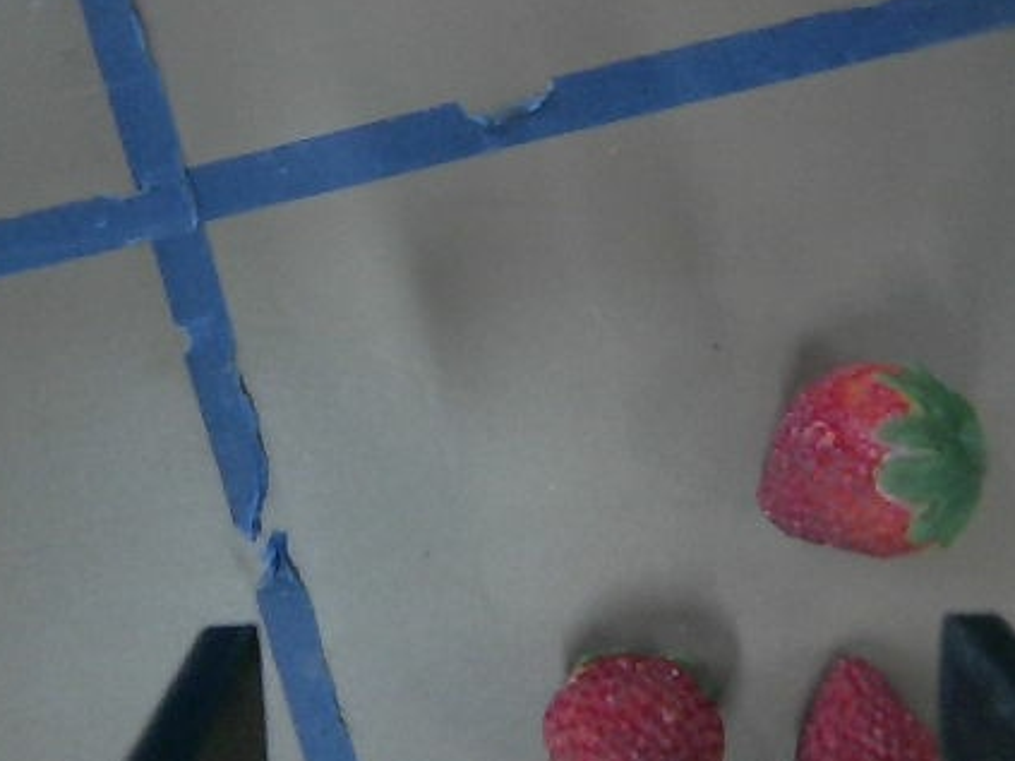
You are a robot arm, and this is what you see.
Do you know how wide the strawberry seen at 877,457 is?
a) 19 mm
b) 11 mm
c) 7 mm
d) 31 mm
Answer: d) 31 mm
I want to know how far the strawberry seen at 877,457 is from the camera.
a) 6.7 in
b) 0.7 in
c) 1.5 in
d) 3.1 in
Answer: a) 6.7 in
